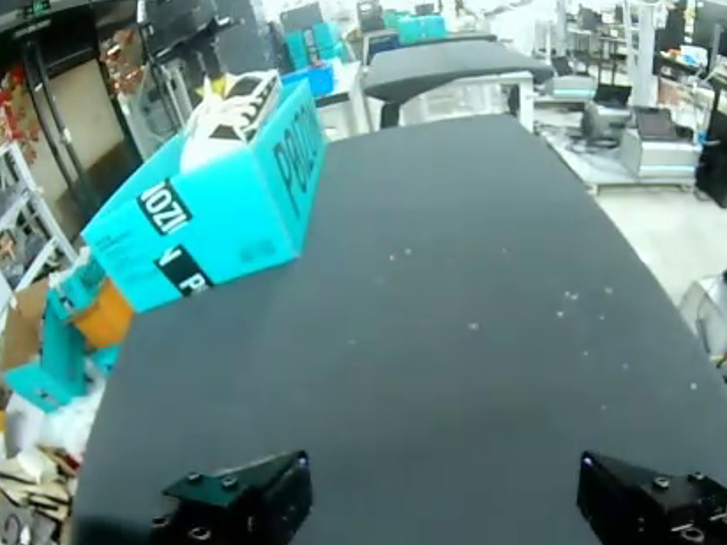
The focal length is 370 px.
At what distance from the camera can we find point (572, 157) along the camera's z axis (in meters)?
1.82

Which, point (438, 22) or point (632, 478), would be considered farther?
point (438, 22)

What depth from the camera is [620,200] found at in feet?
5.10

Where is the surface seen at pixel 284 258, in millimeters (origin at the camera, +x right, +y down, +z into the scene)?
(-97, -19, 455)

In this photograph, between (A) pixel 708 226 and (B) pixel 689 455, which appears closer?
(B) pixel 689 455

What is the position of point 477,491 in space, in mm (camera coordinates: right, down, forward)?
(70, 143, 206)

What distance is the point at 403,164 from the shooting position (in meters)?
0.59

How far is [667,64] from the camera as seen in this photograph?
1.43 metres

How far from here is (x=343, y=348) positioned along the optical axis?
0.33 meters

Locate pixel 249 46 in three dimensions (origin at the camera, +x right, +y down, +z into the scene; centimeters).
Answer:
(-59.6, -108.4, 149.7)

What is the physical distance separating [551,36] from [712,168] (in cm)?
270.3

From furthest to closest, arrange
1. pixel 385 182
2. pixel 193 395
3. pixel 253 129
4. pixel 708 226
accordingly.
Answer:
pixel 708 226 → pixel 385 182 → pixel 253 129 → pixel 193 395

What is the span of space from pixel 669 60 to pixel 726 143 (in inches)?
25.14

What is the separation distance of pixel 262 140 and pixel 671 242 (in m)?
1.70

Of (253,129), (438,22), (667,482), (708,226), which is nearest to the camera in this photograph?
(667,482)

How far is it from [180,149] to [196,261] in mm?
370

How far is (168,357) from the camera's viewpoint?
40.0 centimetres

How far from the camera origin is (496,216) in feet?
1.40

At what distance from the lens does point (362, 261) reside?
42.0 cm

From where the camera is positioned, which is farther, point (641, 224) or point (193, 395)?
point (641, 224)

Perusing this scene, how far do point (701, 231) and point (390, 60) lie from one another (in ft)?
5.79

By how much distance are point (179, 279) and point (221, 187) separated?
152 mm

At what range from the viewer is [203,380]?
0.35 m
